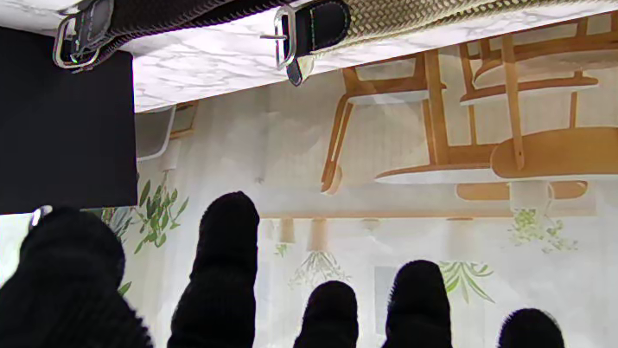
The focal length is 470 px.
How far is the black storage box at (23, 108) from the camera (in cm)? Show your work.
Actual size ≈ 14.2 cm
Opposite edges: (20, 31), (29, 211)
Apparent size = √((29 − 20)² + (211 − 31)²) = 180 px
Distance = focal length × actual size ÷ apparent size = 470 × 14.2 ÷ 180 = 37.1 cm
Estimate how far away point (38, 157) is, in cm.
38.4
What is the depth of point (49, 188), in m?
0.391
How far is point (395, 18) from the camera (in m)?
0.308
